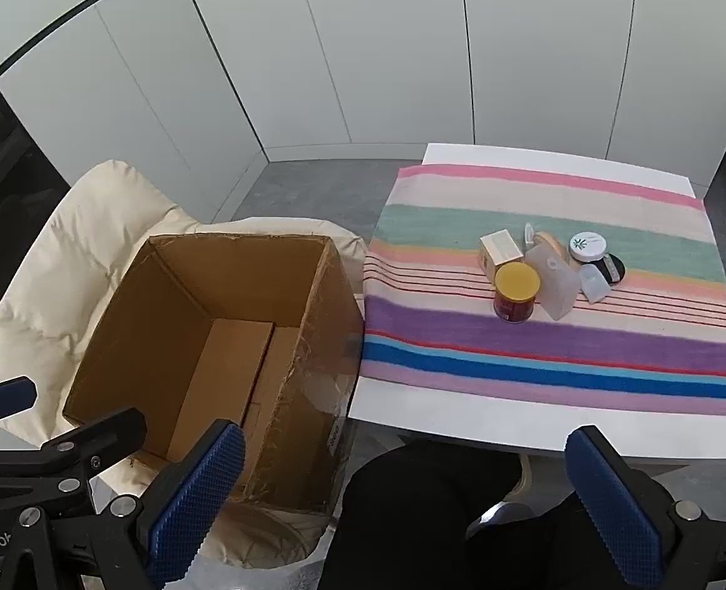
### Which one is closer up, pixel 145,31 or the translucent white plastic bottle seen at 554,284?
translucent white plastic bottle seen at 554,284

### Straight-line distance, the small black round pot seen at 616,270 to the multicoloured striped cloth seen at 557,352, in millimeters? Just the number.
157

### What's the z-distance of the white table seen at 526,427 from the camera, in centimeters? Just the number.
40.5

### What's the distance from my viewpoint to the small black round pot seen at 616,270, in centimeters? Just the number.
46.2

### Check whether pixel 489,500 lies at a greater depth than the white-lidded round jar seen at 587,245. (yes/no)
No.

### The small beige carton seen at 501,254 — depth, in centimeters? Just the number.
48.0

